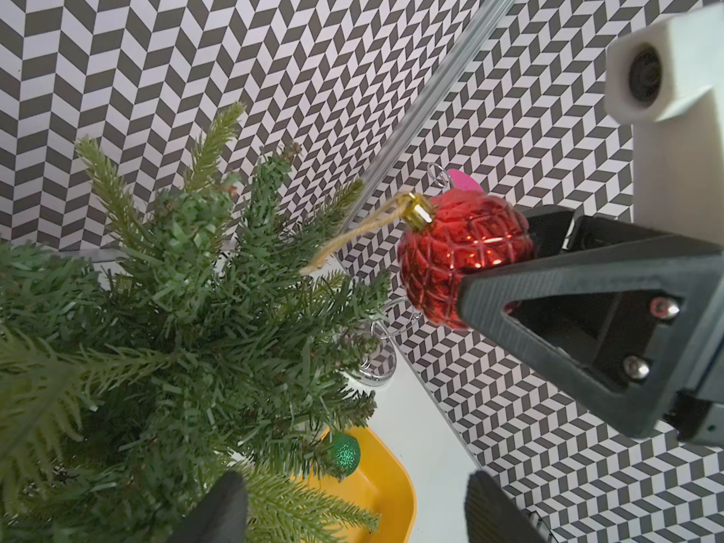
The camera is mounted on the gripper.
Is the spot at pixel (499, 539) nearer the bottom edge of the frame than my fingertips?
Yes.
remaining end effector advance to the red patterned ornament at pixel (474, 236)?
Approximately 7cm.
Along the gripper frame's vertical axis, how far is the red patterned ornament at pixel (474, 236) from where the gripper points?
Go 4cm up.
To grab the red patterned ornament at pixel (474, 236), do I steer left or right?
Pretty sure it's right.
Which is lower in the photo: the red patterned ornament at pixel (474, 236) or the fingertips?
The fingertips are lower in the photo.
